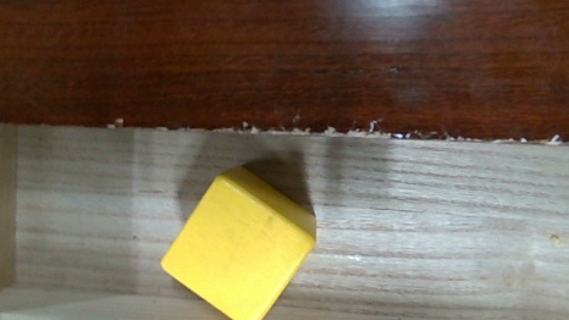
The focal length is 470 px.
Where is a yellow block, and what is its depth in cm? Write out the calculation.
Position in the image: (247, 238)
Endpoints: (193, 213), (290, 279)
Span in the image = sqrt((290 - 193)^2 + (279 - 213)^2) = 117 px
Actual span ≈ 4.9 cm
Distance = focal length * actual span / span in the image = 470 * 4.9 / 117 = 19.7 cm
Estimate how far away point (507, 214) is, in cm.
23.4
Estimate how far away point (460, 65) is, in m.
0.149
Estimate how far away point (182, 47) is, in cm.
15.8
